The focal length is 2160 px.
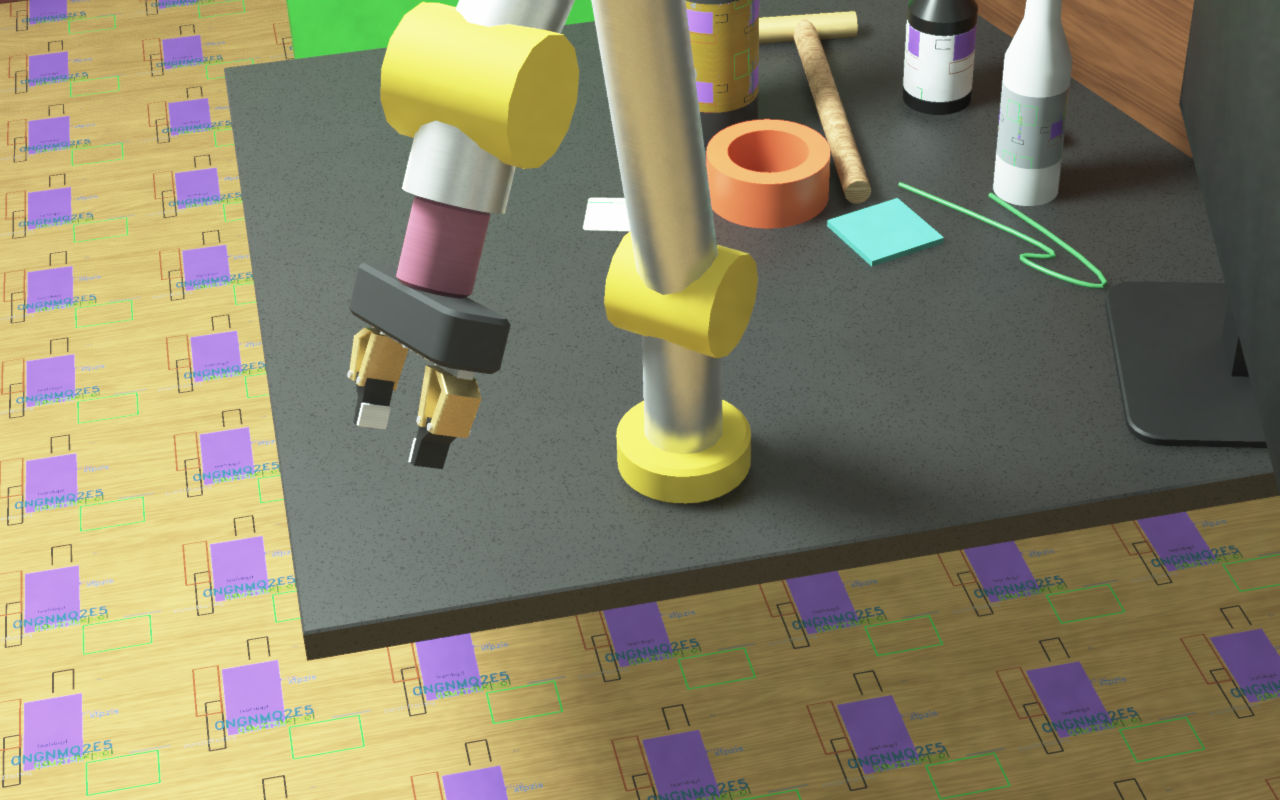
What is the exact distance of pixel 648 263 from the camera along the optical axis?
1.562m

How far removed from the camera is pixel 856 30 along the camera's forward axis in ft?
7.394

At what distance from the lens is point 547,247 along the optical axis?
1.969 meters

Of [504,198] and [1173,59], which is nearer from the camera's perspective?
[504,198]

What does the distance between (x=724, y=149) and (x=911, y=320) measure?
0.872 ft

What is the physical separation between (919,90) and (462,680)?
906mm

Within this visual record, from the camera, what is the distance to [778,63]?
222.9 cm

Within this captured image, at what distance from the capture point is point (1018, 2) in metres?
2.231

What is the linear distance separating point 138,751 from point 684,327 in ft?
3.856

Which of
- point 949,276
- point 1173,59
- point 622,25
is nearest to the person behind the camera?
point 622,25

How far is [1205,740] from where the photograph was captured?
2448 millimetres

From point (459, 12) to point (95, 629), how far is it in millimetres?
1571

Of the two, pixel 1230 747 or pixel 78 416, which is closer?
pixel 1230 747

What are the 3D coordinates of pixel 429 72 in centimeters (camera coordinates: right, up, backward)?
(-12.1, 18.8, -124.0)

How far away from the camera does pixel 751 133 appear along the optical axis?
2030 millimetres

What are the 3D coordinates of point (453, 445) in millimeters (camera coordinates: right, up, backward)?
(-151, -37, -1745)

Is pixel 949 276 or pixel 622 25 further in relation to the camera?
pixel 949 276

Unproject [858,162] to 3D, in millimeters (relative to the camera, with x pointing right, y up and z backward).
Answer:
(205, 223, -2027)

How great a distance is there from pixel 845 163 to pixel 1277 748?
0.907m

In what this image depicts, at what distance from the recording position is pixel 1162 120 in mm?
2084

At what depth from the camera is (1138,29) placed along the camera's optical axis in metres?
2.073

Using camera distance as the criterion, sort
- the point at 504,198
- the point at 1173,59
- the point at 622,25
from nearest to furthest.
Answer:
the point at 504,198, the point at 622,25, the point at 1173,59

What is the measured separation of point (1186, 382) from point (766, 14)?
2.440 ft
